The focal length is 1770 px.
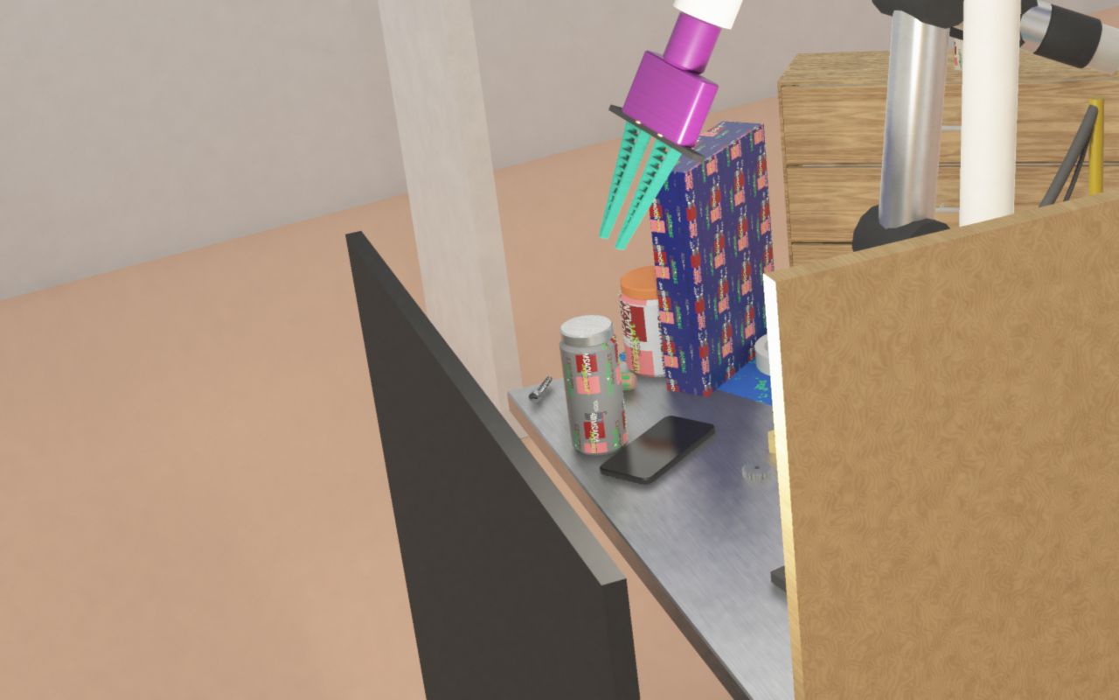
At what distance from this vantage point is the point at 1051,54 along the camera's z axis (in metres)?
2.237

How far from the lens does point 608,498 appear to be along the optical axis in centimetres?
195.3

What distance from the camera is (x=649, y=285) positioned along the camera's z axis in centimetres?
218.6

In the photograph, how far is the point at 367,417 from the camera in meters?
4.089

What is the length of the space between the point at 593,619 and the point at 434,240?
2791mm

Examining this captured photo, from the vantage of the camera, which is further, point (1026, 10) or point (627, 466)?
point (1026, 10)

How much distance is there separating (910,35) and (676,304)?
418mm

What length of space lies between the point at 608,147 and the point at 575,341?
12.558 feet

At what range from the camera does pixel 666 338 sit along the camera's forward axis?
2.154 m

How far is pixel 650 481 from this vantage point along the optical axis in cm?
196.9

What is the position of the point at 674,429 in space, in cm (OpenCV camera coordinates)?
(13.5, 9.3, 207.0)

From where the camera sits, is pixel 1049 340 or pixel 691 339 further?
pixel 691 339

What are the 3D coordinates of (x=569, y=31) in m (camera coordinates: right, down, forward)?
(0.032, -1.014, 5.642)

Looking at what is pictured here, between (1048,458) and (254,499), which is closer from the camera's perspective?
(1048,458)

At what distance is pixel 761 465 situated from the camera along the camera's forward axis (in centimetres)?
196.5

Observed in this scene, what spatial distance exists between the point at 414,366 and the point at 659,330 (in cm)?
43.3

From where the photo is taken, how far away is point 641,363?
2.219 meters
